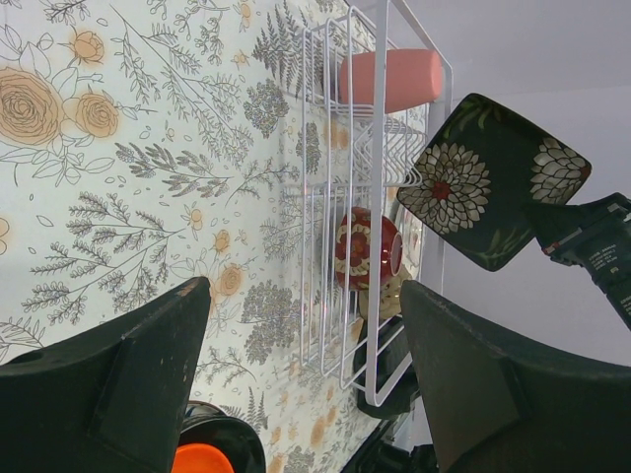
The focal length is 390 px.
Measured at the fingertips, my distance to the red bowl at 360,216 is 35.9 cm.
